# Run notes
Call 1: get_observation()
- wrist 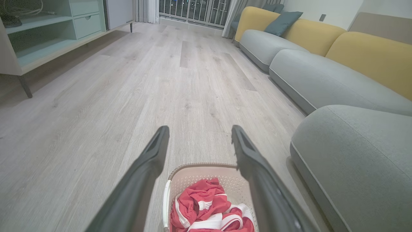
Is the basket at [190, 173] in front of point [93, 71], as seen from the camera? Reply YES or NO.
YES
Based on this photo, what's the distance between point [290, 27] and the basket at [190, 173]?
294 centimeters
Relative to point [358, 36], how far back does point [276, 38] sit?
75 centimeters
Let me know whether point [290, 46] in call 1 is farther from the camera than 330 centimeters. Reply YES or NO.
NO
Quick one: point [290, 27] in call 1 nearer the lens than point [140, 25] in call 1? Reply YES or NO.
YES
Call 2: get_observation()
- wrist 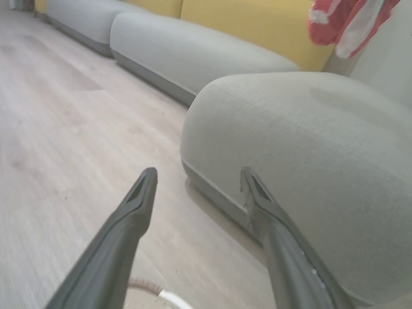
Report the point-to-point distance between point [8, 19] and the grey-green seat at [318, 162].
313 centimeters
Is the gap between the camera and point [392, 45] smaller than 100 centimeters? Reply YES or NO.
NO
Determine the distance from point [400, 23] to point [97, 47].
217 centimeters
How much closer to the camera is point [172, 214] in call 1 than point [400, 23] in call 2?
78 centimeters
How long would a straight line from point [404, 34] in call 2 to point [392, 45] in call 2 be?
8 centimeters
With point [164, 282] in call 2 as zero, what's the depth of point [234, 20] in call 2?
101 centimeters
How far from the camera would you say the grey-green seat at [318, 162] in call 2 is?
37 centimeters
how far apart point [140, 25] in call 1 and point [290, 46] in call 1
287 centimeters
